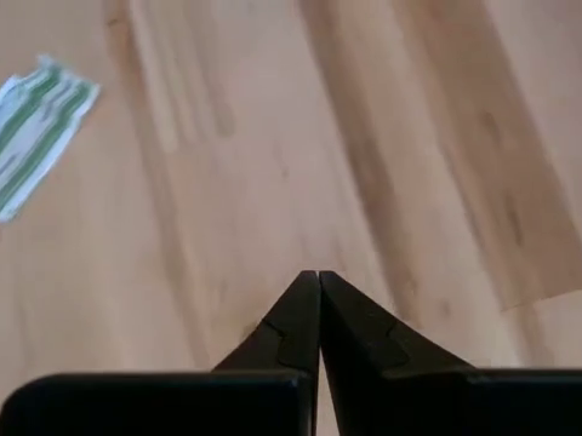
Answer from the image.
1. What depth does the camera see the surface at (448, 292) at?
(A) 36.4 centimetres
(B) 17.8 centimetres
(C) 25.5 centimetres
B
2. Compute the norm of the vector from the surface at (558, 145) to the surface at (319, 102).
(A) 28.9 centimetres
(B) 18.1 centimetres
(C) 11.4 centimetres
C
3. Does the surface at (558, 145) lie beyond 9 centimetres of the camera?
(A) No
(B) Yes
B
4. depth from camera for the surface at (319, 102)
(A) 7.9 centimetres
(B) 12.4 centimetres
(C) 31.0 centimetres
(D) 19.6 centimetres
D
5. The surface at (448, 292) and the surface at (498, 297): distance?
2.2 centimetres
